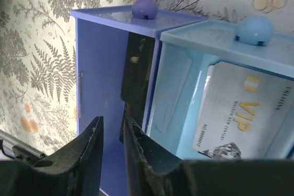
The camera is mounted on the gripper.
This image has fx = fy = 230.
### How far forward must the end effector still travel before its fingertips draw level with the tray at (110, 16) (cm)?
Roughly 5.7 centimetres ahead of the tips.

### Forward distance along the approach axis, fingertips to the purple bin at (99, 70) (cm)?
Approximately 6.7 centimetres.

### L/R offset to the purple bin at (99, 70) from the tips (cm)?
Approximately 1.2 centimetres left.

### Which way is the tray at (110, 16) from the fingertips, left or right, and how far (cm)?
Should be 0.2 centimetres left.

